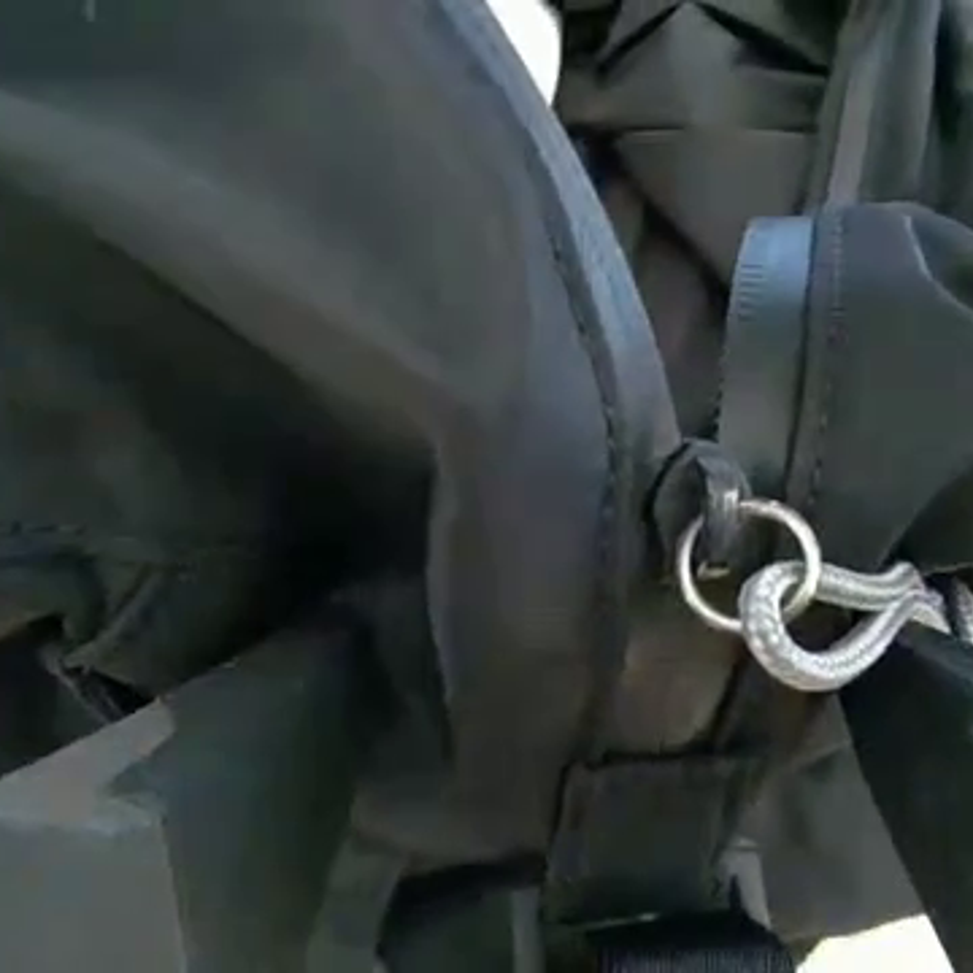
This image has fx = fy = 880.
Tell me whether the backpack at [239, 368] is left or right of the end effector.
Pretty sure it's left.
